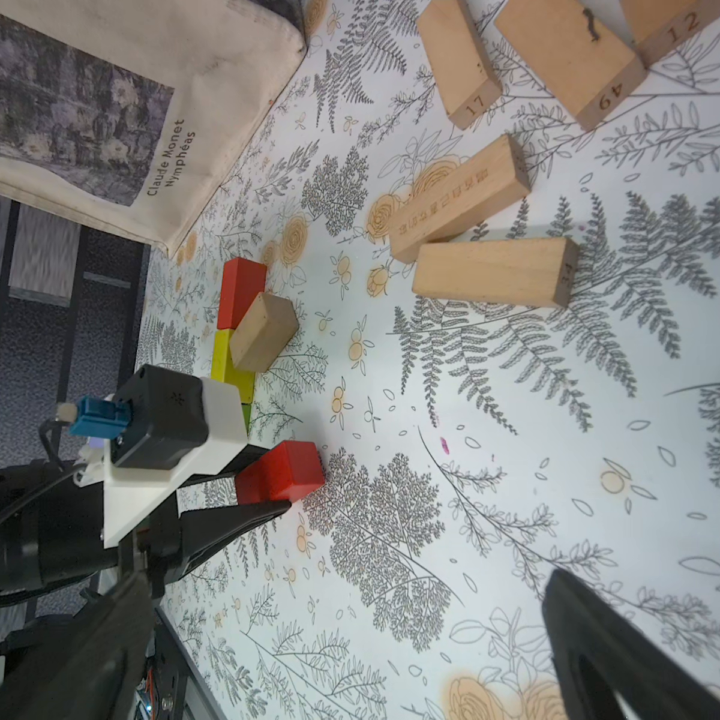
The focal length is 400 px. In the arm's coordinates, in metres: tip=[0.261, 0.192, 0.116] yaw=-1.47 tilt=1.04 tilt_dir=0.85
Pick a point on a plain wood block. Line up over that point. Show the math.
Plain wood block: pixel (501, 271)
Going straight down, the gripper lands at: (548, 538)
Gap right in the image ≈ -0.001 m
Gap up in the image ≈ 0.105 m
Image right, in the arm's axes = (cos(yaw), sin(yaw)) = (cos(-1.47), sin(-1.47)) = (0.101, -0.995)
Image up, in the arm's axes = (-sin(yaw), cos(yaw)) = (0.995, 0.101)
Move = gap right × image right + gap up × image up = -0.001 × (0.101, -0.995) + 0.105 × (0.995, 0.101) = (0.104, 0.012) m
New position = tip + move = (0.261, 0.192) + (0.104, 0.012) = (0.365, 0.204) m
Distance to move = √(0.104² + 0.012²) = 0.105 m
Already lined up (within 0.02 m)? 0.105 ≥ 0.02, so no
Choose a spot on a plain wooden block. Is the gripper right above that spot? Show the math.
Plain wooden block: pixel (486, 183)
Going straight down, the gripper lands at: (548, 538)
Gap right in the image ≈ -0.004 m
Gap up in the image ≈ 0.147 m
Image right, in the arm's axes = (cos(yaw), sin(yaw)) = (cos(-1.47), sin(-1.47)) = (0.101, -0.995)
Image up, in the arm's axes = (-sin(yaw), cos(yaw)) = (0.995, 0.101)
Move = gap right × image right + gap up × image up = -0.004 × (0.101, -0.995) + 0.147 × (0.995, 0.101) = (0.146, 0.019) m
New position = tip + move = (0.261, 0.192) + (0.146, 0.019) = (0.407, 0.211) m
Distance to move = √(0.146² + 0.019²) = 0.147 m
Lined up (within 0.02 m)? 0.147 ≥ 0.02, so no
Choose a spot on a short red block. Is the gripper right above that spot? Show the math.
Short red block: pixel (285, 473)
Going straight down, the gripper lands at: (548, 538)
Gap right in the image ≈ -0.148 m
Gap up in the image ≈ 0.021 m
Image right, in the arm's axes = (cos(yaw), sin(yaw)) = (cos(-1.47), sin(-1.47)) = (0.101, -0.995)
Image up, in the arm's axes = (-sin(yaw), cos(yaw)) = (0.995, 0.101)
Move = gap right × image right + gap up × image up = -0.148 × (0.101, -0.995) + 0.021 × (0.995, 0.101) = (0.006, 0.149) m
New position = tip + move = (0.261, 0.192) + (0.006, 0.149) = (0.267, 0.341) m
Distance to move = √(0.006² + 0.149²) = 0.149 m
Lined up (within 0.02 m)? 0.149 ≥ 0.02, so no
